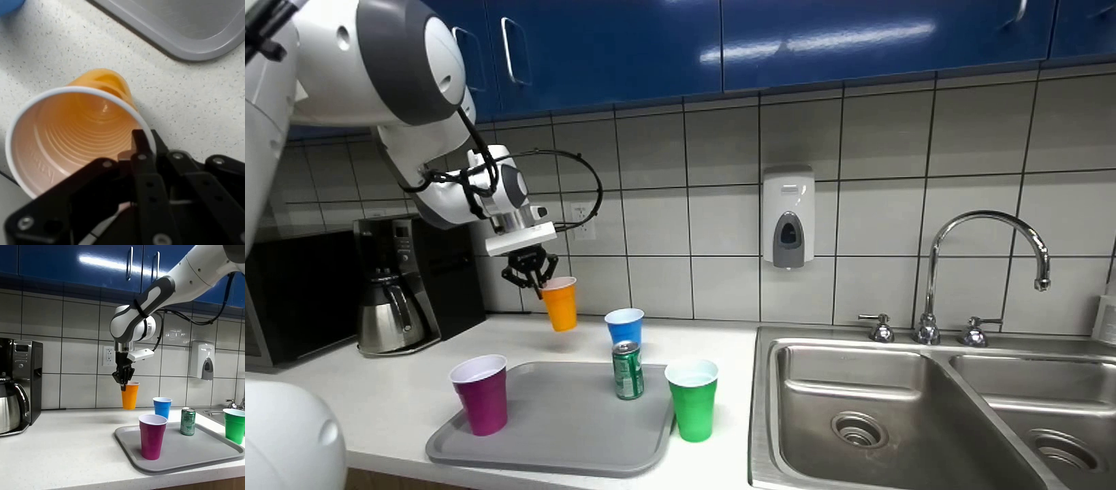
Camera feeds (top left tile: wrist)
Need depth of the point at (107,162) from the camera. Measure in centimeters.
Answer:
12.0 cm
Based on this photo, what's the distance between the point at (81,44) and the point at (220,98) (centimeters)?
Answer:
18.8 cm
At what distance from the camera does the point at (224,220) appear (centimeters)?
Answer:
8.0 cm
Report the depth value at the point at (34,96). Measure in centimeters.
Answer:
34.8 cm
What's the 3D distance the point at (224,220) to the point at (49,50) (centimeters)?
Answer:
29.6 cm
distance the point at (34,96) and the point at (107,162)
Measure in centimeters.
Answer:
26.4 cm
